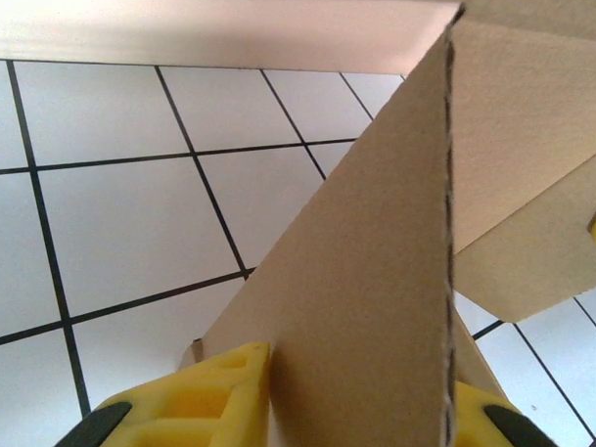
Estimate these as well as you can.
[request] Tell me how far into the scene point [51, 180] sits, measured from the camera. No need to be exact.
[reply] 0.23 meters
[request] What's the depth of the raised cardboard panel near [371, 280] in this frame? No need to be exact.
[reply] 0.06 meters
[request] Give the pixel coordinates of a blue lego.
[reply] not found
